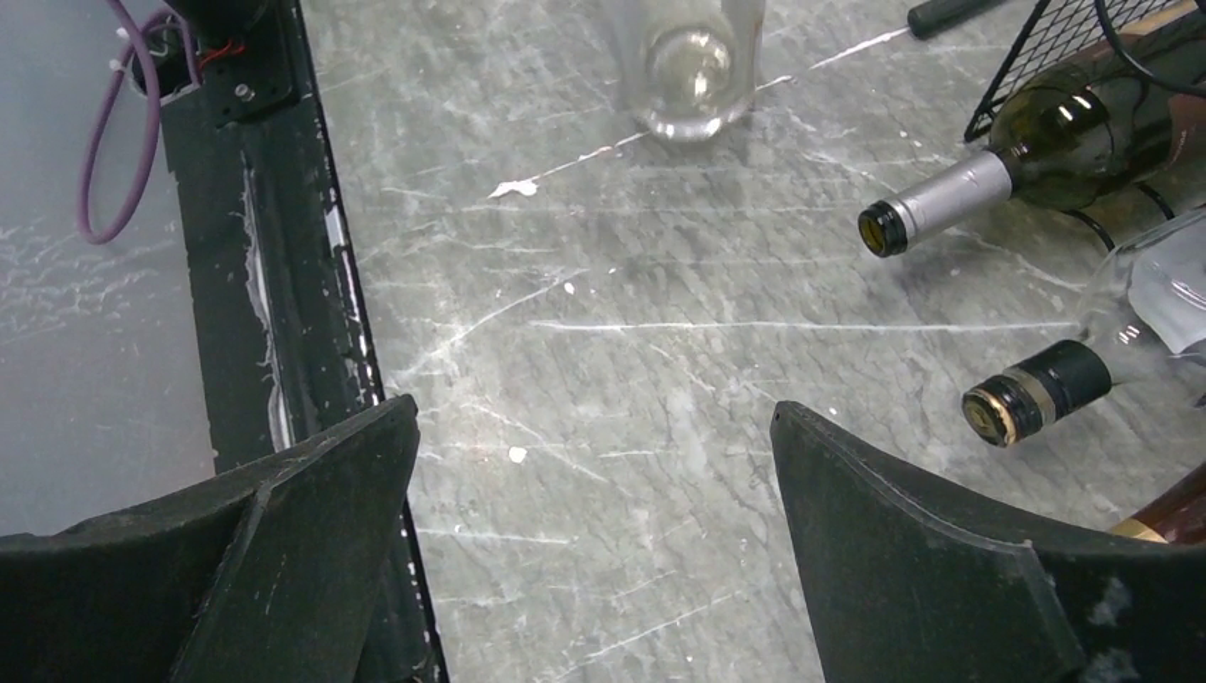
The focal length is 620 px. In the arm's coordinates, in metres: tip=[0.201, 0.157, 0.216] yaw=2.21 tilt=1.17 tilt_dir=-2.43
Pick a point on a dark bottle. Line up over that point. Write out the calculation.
Dark bottle: at (1091, 128)
Going straight down, the gripper lands at: (668, 478)
Offset right in the image ≈ 0.212 m
Offset up in the image ≈ 0.154 m
Image right, in the arm's axes = (cos(yaw), sin(yaw)) = (cos(2.21), sin(2.21)) = (-0.597, 0.803)
Image up, in the arm's axes = (-sin(yaw), cos(yaw)) = (-0.803, -0.597)
Move = offset right × image right + offset up × image up = 0.212 × (-0.597, 0.803) + 0.154 × (-0.803, -0.597) = (-0.250, 0.078) m
Goal = tip + move = (0.201, 0.157) + (-0.250, 0.078) = (-0.049, 0.235) m
Length of the move = √((-0.250)² + 0.078²) = 0.262 m
Already lined up (within 0.02 m)? 0.262 ≥ 0.02, so no
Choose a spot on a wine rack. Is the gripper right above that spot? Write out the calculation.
Wine rack: at (1053, 39)
Going straight down, the gripper lands at: (668, 478)
Offset right in the image ≈ 0.247 m
Offset up in the image ≈ 0.261 m
Image right, in the arm's axes = (cos(yaw), sin(yaw)) = (cos(2.21), sin(2.21)) = (-0.597, 0.803)
Image up, in the arm's axes = (-sin(yaw), cos(yaw)) = (-0.803, -0.597)
Move = offset right × image right + offset up × image up = 0.247 × (-0.597, 0.803) + 0.261 × (-0.803, -0.597) = (-0.357, 0.043) m
Goal = tip + move = (0.201, 0.157) + (-0.357, 0.043) = (-0.156, 0.200) m
Length of the move = √((-0.357)² + 0.043²) = 0.360 m
Lined up (within 0.02 m)? 0.360 ≥ 0.02, so no
